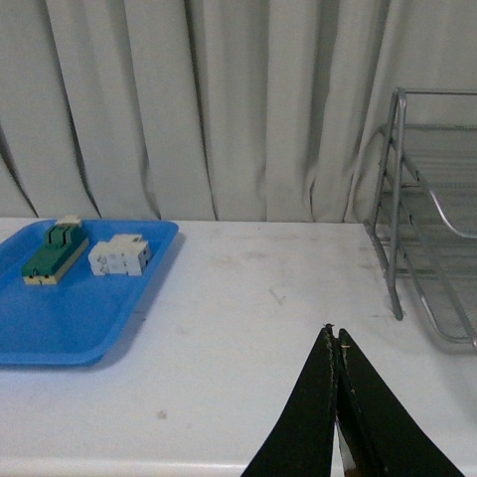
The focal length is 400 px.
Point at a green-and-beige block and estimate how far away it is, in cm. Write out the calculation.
Location: (55, 253)
Endpoints: (29, 284), (80, 223)
Size in the image = √((80 - 29)² + (284 - 223)²) = 80 px
True size ≈ 12.3 cm
Depth = focal length · true size / size in the image = 400 · 12.3 / 80 = 61.5 cm
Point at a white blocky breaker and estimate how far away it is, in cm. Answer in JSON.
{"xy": [119, 254], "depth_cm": 57.4}
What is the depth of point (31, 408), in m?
0.39
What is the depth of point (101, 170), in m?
0.68
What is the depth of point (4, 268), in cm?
59.8
